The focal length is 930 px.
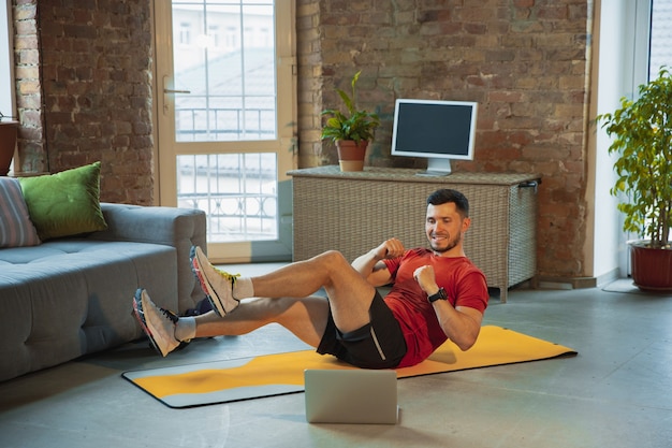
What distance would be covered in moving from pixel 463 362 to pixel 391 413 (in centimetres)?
82

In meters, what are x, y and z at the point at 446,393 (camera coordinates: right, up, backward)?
(0.42, -0.65, -3.57)

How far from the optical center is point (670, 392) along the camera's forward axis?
3613 millimetres

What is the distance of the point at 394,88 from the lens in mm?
5973

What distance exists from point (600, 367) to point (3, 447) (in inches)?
94.0

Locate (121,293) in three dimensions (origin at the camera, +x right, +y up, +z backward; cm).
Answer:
(-95, -31, -416)

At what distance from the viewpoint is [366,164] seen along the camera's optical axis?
240 inches

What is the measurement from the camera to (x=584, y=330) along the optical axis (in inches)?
182

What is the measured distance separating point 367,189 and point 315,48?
1.17 m

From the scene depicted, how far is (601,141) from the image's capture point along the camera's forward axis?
18.4 ft

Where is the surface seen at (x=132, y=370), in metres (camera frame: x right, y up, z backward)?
(-0.85, -0.61, -3.89)

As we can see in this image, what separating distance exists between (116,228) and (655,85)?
3.12 meters

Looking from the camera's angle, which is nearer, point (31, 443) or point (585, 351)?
point (31, 443)

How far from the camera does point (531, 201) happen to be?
5543mm

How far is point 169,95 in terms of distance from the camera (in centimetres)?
609

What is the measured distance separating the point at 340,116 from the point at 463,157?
2.82ft

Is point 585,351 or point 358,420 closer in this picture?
point 358,420

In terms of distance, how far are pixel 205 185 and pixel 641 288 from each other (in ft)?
9.37

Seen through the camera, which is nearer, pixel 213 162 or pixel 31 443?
pixel 31 443

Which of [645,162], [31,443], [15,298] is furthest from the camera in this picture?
[645,162]

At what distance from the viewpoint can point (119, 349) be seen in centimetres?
421

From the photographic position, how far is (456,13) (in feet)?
18.9

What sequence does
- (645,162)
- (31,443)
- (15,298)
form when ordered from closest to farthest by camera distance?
(31,443) < (15,298) < (645,162)
